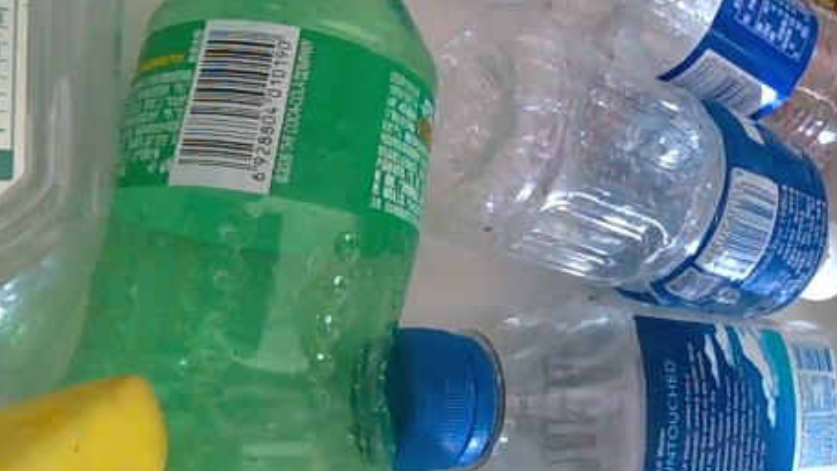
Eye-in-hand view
<question>In the camera view, which side of the green bottle at (252, 276), right or left, faces away from the gripper?</question>
<answer>left</answer>
<question>Would a gripper entering from the left border of the photo reach the green bottle at (252, 276) sooner than one entering from the right border?</question>
<answer>yes</answer>
